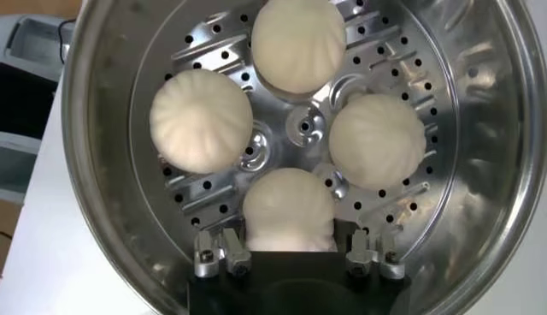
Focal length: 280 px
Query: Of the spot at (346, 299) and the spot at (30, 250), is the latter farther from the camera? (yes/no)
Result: yes
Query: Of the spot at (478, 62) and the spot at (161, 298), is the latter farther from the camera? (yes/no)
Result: no
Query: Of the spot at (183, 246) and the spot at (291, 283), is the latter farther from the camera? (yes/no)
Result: no
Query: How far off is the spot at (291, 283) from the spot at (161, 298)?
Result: 77 millimetres
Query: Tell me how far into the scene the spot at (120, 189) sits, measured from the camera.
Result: 184 millimetres
